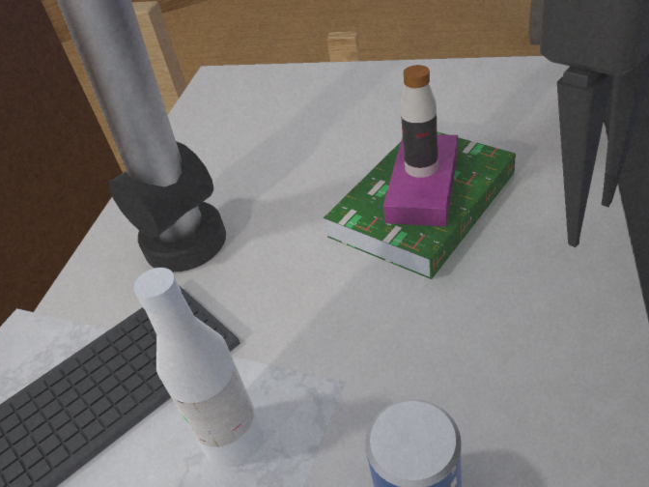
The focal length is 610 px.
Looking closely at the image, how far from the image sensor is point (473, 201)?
30.27 inches

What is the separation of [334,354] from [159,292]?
27.0cm

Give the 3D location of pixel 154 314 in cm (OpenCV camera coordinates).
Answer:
(-12.7, 5.3, 46.7)

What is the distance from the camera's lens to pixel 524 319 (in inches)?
26.27

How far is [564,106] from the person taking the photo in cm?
28.8

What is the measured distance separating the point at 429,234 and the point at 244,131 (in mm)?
429

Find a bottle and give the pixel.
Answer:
(199, 373)

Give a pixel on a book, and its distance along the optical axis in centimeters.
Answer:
(420, 241), 73.2 centimeters

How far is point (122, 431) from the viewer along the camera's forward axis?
63.9cm

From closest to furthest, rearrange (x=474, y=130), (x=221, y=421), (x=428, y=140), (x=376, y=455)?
(x=376, y=455), (x=221, y=421), (x=428, y=140), (x=474, y=130)

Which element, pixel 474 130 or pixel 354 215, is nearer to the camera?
pixel 354 215

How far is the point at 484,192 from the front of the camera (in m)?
0.779

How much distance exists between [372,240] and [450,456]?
34.7 cm

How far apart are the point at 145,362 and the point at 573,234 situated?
19.54 inches

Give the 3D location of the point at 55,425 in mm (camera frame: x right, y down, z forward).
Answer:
(-274, 186, 646)

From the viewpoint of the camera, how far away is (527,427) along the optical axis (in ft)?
1.891

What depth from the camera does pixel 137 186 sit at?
2.388 feet

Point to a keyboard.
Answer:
(66,412)

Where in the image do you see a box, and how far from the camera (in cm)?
(423, 191), 75.2 cm

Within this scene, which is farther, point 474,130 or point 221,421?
point 474,130

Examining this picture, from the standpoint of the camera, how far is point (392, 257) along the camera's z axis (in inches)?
29.73
